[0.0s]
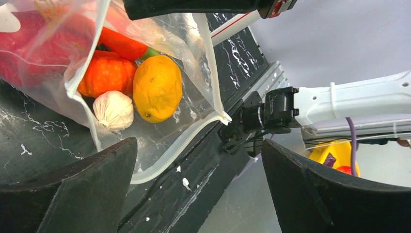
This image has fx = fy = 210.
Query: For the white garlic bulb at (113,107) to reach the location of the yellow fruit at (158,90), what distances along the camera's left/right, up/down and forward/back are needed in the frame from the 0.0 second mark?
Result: right 4.7cm, then up 1.9cm, then forward 0.5cm
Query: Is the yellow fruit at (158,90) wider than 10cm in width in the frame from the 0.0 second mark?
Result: no
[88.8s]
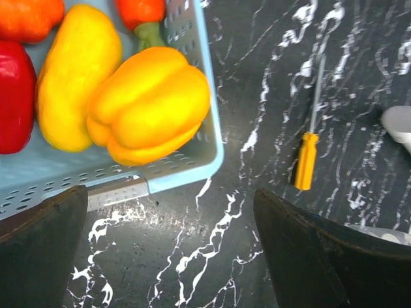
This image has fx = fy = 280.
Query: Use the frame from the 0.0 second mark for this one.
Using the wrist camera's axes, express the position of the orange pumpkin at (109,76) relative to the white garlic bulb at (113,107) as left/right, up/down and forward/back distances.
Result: left 1.2cm, then up 3.8cm, then forward 1.7cm
